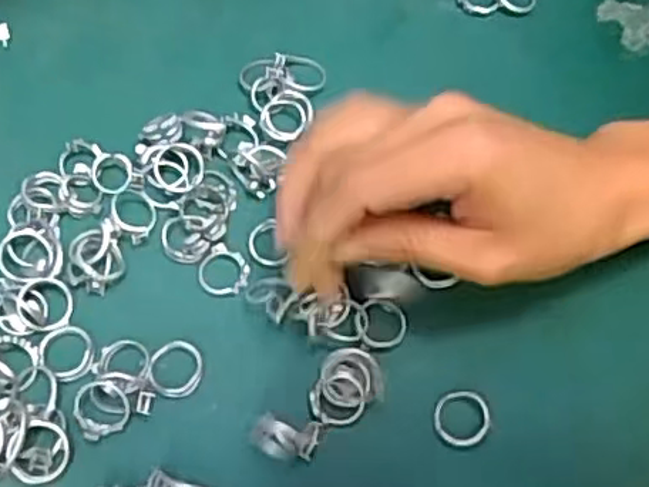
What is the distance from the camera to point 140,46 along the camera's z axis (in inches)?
15.21

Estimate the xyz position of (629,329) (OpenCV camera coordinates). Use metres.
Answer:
(0.123, 0.035, 0.330)

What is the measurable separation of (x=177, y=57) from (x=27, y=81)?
7.1 centimetres

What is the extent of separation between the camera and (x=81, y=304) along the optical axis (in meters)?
0.33

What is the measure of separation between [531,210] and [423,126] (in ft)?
0.14

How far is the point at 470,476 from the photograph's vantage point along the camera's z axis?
0.30 m

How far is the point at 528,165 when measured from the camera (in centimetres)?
26.3

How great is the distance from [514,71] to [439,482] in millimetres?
195

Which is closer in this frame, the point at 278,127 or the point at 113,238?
the point at 113,238

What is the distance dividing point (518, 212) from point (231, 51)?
7.09 inches

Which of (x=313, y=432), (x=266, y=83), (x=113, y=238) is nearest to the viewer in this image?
(x=313, y=432)

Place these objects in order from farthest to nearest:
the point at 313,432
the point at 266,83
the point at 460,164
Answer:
the point at 266,83 > the point at 313,432 > the point at 460,164

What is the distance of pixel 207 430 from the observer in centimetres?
30.8

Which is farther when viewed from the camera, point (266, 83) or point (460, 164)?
point (266, 83)

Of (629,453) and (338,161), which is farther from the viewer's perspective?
(629,453)

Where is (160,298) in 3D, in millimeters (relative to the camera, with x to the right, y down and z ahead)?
(-67, 22, 330)

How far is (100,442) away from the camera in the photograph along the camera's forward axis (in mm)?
302

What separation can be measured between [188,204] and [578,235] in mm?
163

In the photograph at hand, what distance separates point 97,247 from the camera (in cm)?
33.6

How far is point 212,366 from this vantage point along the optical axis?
317mm

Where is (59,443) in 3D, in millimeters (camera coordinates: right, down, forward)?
(-98, 74, 299)

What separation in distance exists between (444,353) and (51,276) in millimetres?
161

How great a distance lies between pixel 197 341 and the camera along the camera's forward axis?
1.052 feet
